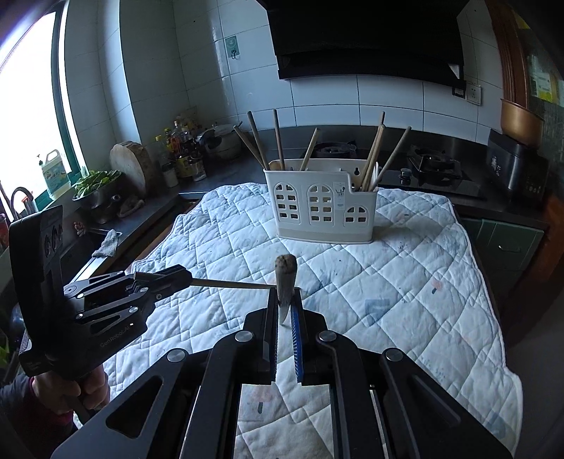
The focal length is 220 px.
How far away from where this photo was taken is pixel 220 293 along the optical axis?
0.343 m

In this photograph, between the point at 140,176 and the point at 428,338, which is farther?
the point at 140,176

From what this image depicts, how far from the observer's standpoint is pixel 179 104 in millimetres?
1001

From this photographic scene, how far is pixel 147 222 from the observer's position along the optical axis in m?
0.691

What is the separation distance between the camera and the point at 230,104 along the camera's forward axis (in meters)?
1.029

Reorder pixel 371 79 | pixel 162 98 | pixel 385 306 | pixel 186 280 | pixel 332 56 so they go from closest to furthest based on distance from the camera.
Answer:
pixel 186 280 < pixel 385 306 < pixel 332 56 < pixel 371 79 < pixel 162 98

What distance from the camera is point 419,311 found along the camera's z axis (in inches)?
9.96

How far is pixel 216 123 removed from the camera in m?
1.033

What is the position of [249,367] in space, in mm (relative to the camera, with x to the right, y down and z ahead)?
(-11, 45, 68)

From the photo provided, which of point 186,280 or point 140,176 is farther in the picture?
point 140,176

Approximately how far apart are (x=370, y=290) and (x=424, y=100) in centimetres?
99.8

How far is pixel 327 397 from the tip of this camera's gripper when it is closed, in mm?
162

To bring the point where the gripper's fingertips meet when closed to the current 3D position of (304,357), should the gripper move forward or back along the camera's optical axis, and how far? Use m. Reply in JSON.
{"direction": "back", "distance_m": 0.057}

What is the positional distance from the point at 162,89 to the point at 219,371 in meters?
1.346

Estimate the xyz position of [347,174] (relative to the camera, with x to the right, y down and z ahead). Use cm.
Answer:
(10.3, -10.1, 31.4)

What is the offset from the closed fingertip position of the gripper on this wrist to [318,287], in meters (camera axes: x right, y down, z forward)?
(0.057, 0.036, 0.196)

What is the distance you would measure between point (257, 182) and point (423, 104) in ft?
2.894

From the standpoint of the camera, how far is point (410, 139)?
2.729 ft

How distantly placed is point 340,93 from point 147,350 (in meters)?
1.158

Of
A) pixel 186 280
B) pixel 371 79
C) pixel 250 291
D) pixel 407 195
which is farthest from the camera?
pixel 371 79

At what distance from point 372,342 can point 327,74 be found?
101.4 centimetres

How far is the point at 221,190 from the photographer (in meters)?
0.685

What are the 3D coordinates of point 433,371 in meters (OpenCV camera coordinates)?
(0.188, 0.160, 0.181)

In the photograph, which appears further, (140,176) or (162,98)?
(162,98)

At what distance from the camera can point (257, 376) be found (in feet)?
0.216

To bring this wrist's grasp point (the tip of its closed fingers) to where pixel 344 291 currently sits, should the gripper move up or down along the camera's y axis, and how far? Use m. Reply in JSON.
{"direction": "down", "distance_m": 0.041}

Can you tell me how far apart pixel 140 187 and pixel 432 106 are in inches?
55.53
